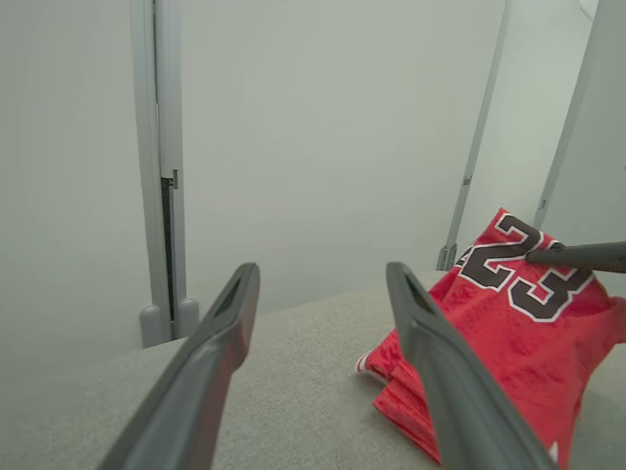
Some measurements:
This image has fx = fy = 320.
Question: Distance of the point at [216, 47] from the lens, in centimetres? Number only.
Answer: 56.1

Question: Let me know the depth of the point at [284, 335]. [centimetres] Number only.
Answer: 37.0

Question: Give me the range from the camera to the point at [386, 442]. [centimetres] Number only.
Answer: 23.5

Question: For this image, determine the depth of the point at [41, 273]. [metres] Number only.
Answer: 0.506

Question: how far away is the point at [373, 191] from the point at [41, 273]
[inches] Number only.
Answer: 28.7

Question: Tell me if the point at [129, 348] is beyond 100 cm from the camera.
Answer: nope

